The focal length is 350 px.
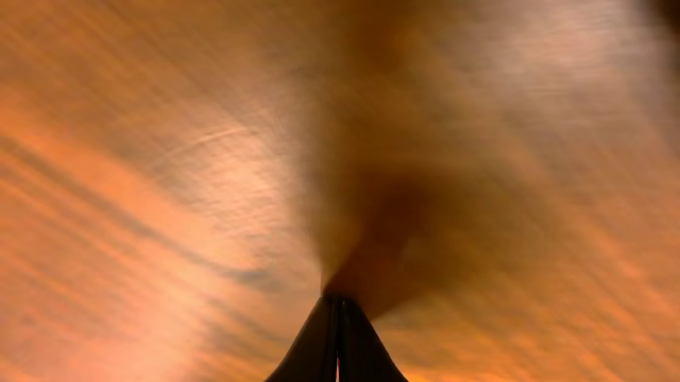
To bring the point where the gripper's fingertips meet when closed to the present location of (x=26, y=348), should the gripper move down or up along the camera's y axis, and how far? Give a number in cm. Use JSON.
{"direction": "down", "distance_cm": 2.2}

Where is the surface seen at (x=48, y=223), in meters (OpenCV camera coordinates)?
(-0.078, 0.008, 0.091)

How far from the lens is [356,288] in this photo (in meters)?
0.089

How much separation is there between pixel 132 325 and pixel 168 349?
0.046 ft

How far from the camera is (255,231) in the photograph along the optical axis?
0.084 metres

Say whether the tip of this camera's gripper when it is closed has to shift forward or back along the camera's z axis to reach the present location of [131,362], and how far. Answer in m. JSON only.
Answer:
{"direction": "forward", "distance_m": 0.024}

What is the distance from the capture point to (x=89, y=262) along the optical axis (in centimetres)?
9.7

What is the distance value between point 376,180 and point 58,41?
0.225ft

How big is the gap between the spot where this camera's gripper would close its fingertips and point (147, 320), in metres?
0.061

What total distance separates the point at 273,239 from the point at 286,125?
0.029 metres

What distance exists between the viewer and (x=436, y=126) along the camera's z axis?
0.066 m

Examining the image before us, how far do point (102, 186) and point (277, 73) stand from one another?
54mm

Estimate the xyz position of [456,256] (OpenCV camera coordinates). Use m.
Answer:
(0.027, 0.015, 0.080)

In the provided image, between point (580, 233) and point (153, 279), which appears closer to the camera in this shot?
point (580, 233)

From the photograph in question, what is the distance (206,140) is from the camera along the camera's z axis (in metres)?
0.074

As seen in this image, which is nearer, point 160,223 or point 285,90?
point 285,90

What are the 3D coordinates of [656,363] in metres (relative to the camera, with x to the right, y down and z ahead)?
(0.082, 0.045, 0.089)

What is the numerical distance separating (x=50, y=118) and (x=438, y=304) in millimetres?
101

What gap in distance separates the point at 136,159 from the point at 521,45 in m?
0.081

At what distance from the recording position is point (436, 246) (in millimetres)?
80

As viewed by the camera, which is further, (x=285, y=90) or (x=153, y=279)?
(x=153, y=279)

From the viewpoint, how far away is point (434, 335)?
94 mm

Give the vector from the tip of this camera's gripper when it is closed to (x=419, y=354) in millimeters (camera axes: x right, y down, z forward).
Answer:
(23, 13, 4)

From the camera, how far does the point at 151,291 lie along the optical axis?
99mm

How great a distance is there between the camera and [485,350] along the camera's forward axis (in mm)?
95
